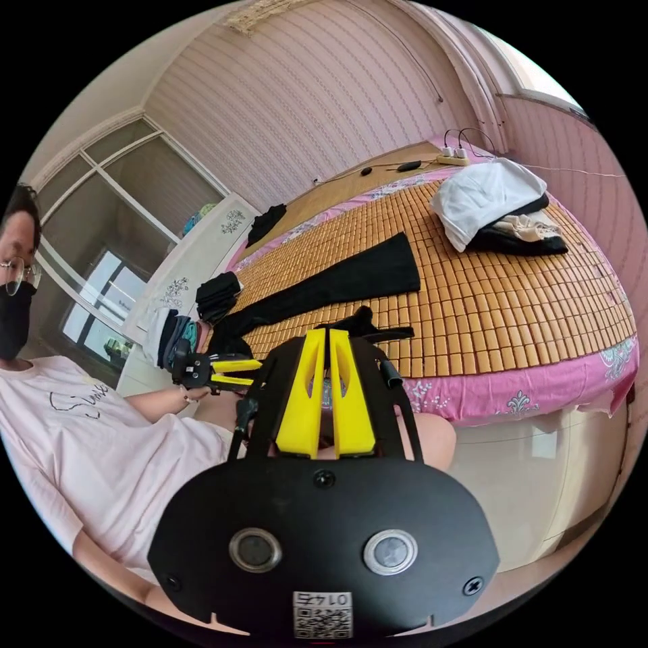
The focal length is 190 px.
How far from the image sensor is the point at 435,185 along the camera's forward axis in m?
0.62

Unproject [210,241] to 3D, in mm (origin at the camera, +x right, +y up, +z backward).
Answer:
(-1190, 935, -1608)

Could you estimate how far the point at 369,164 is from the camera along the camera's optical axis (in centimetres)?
123.9

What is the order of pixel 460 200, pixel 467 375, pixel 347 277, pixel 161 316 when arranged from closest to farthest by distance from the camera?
pixel 467 375, pixel 460 200, pixel 347 277, pixel 161 316

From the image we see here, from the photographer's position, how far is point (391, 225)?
0.63 metres

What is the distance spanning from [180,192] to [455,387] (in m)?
3.10

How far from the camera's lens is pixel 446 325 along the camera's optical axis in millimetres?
356

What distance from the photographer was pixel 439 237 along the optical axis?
0.48 metres

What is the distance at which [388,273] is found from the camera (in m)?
0.52

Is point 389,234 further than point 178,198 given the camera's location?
No

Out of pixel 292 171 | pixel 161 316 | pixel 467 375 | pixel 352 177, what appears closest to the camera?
pixel 467 375

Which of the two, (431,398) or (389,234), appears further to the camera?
(389,234)

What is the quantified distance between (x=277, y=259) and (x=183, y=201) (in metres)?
2.08

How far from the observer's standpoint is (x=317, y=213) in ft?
3.79

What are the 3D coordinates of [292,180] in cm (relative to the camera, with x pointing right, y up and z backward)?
(-37.6, 169.5, -170.7)

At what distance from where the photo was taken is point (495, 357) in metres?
0.26

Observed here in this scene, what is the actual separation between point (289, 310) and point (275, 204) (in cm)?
205.6

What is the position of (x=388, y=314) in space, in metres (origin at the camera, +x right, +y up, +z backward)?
(0.155, 0.046, -0.459)

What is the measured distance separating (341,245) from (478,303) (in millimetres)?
582

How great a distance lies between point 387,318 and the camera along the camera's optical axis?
453 millimetres

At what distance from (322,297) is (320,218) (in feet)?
2.44

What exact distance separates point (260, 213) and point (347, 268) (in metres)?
2.15

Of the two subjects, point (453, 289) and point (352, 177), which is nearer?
point (453, 289)
